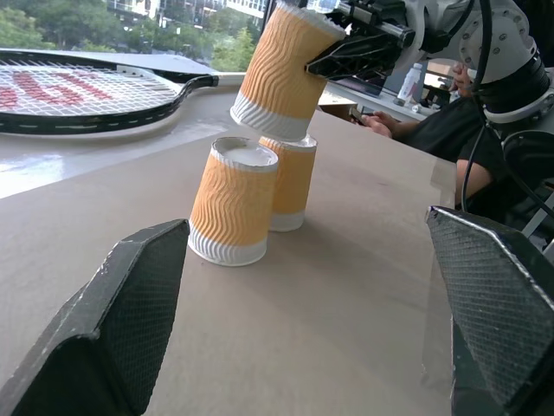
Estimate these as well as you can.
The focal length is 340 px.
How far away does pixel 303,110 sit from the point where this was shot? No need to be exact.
About 269 mm from the camera.
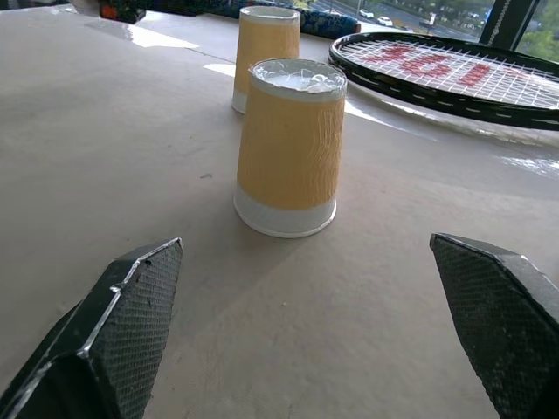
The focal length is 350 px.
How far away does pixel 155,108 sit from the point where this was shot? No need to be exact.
About 337 mm from the camera.
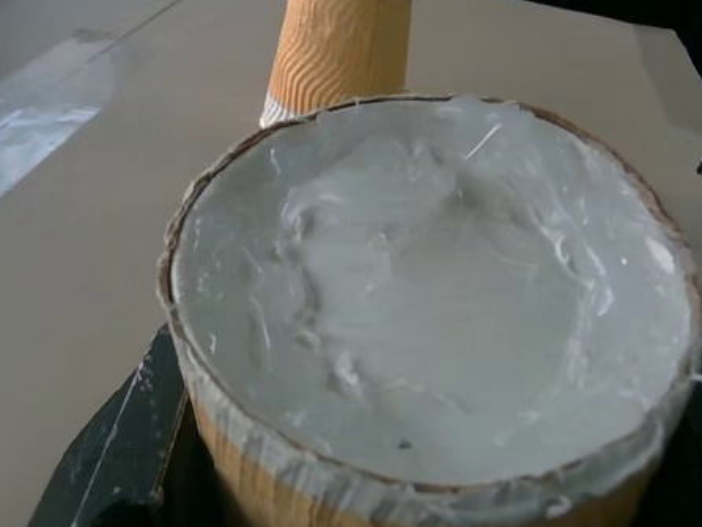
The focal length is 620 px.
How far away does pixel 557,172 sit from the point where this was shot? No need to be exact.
About 73 mm from the camera.
